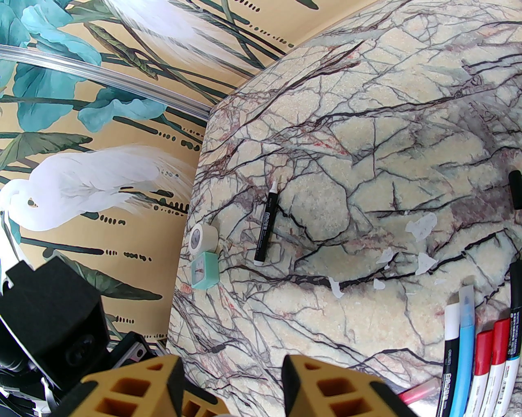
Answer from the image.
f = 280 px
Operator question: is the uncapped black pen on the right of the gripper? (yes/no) Yes
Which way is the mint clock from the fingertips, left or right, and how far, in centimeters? Roughly 6.2 centimeters left for the mint clock.
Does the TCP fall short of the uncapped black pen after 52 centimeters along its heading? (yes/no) No
